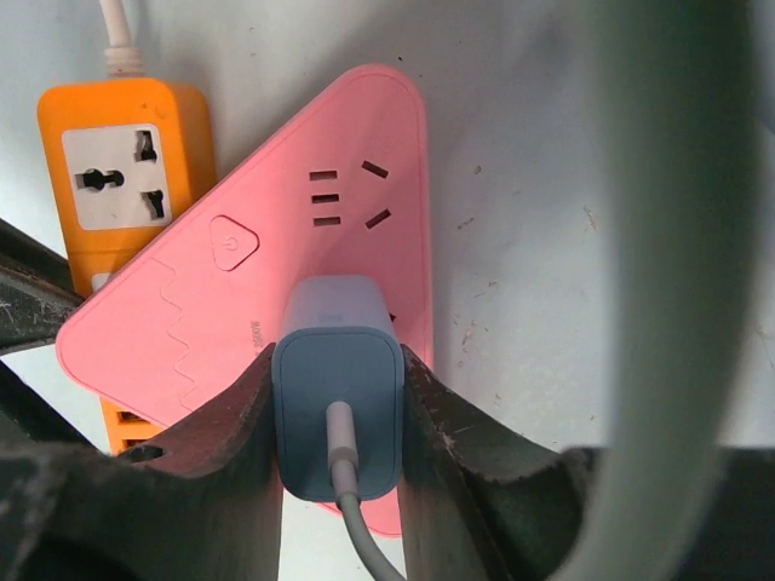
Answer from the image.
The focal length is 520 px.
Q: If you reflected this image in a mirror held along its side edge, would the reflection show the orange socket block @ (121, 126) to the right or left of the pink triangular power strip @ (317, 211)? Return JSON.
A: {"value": "right"}
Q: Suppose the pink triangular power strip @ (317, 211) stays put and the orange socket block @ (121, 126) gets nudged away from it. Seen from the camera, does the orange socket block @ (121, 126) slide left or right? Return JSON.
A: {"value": "left"}
